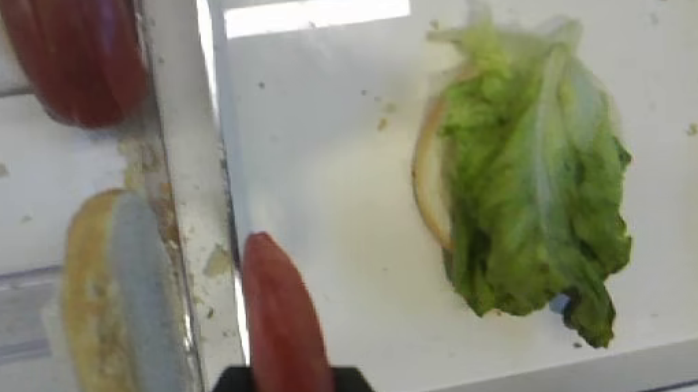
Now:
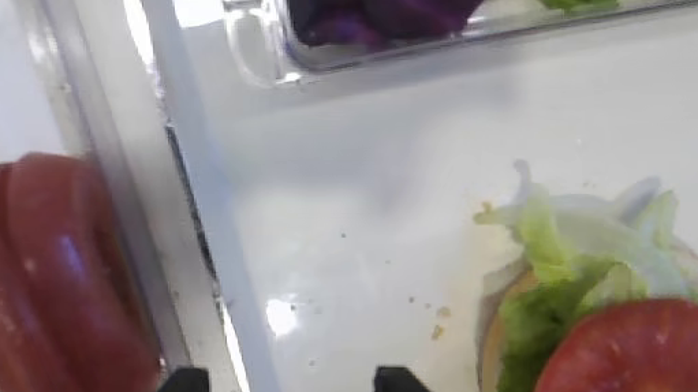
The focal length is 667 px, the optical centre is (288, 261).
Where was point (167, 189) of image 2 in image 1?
out of view
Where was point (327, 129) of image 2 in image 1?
out of view
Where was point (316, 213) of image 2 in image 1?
out of view
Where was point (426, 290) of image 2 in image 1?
[378, 83]
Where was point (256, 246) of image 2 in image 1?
[236, 17]
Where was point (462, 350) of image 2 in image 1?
[402, 144]
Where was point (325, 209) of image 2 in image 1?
out of view
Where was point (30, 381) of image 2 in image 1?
[48, 14]
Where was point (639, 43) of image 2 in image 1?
out of view
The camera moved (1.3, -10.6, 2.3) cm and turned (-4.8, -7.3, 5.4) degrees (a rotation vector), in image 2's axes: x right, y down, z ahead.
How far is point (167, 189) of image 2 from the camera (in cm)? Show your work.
In image 1: out of view, so can't triangulate
Depth: about 21.5 cm
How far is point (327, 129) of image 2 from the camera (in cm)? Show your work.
In image 1: out of view, so can't triangulate
Depth: about 21.2 cm
